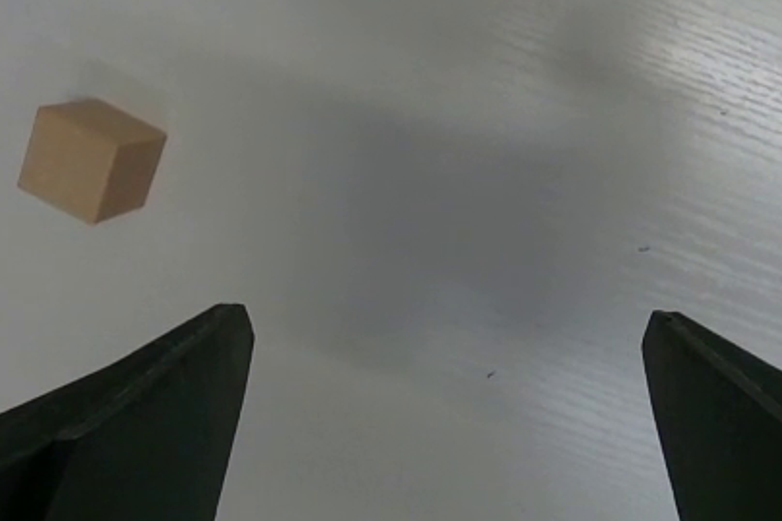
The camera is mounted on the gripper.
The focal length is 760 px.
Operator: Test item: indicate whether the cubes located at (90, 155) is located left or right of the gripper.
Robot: Left
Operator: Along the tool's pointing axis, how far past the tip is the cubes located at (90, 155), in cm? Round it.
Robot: 9 centimeters
